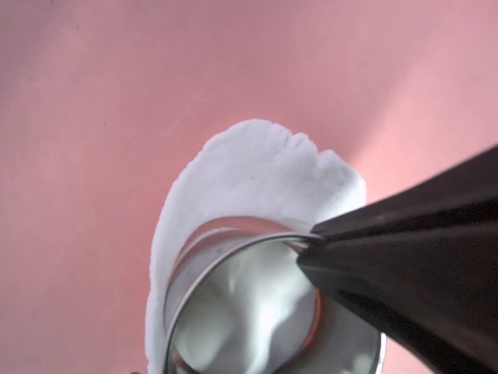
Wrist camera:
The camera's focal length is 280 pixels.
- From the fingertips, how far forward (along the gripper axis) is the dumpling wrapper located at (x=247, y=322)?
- Approx. 2.5 cm.
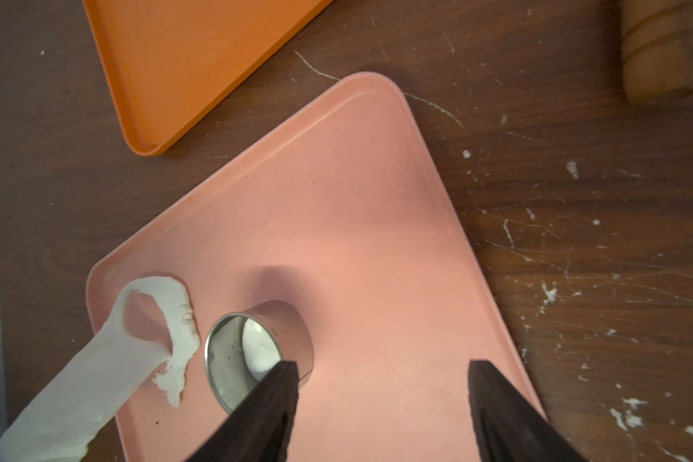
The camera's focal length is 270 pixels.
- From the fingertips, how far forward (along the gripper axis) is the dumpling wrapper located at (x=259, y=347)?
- Approx. 8.6 cm.
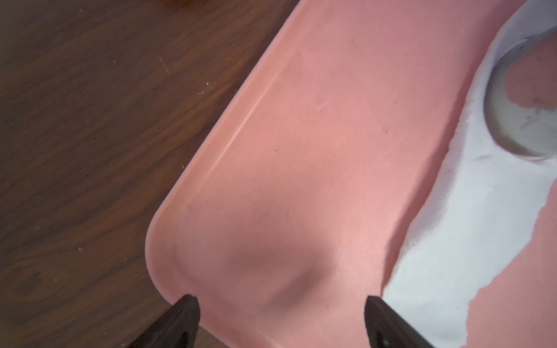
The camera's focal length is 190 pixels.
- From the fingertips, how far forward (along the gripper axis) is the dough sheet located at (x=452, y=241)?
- Approx. 2.9 cm.
